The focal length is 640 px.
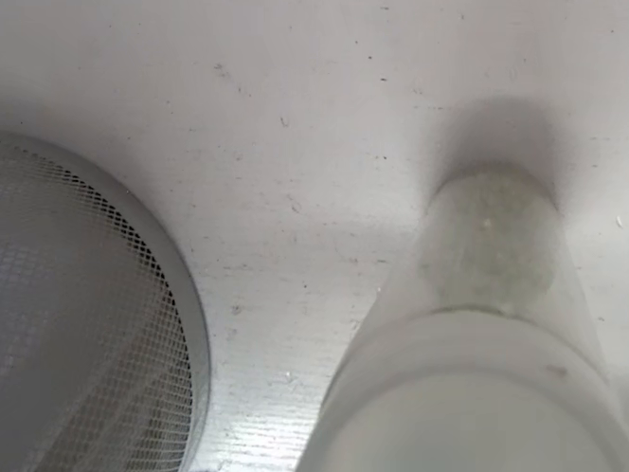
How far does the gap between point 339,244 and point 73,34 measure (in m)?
0.137

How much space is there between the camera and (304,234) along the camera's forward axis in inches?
11.13

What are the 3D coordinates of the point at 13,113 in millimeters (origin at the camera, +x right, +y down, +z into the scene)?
(-122, -51, 306)

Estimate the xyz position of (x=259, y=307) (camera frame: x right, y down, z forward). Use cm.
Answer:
(-2.0, 2.7, 29.5)

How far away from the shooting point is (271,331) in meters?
0.296

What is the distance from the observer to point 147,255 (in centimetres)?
28.0

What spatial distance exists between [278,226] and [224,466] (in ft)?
0.342

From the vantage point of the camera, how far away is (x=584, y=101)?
23.9 cm

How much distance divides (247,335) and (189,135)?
0.274 ft

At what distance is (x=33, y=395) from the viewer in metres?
0.208

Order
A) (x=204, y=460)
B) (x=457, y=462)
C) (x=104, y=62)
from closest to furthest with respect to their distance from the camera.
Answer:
(x=457, y=462)
(x=104, y=62)
(x=204, y=460)

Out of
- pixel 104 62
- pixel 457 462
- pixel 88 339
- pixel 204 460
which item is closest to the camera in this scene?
pixel 457 462

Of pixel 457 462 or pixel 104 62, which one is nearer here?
pixel 457 462

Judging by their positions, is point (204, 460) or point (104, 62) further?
point (204, 460)

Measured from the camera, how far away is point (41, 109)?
0.993 feet

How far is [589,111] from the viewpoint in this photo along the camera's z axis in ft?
0.784

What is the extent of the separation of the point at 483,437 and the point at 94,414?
167mm

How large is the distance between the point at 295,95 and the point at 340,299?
0.083 m

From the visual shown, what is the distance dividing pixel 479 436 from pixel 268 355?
213 millimetres

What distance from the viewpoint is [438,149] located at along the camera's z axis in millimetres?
260

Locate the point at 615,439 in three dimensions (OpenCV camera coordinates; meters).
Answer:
(0.044, 0.028, 0.091)

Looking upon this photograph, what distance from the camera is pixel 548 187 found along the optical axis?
0.250 m
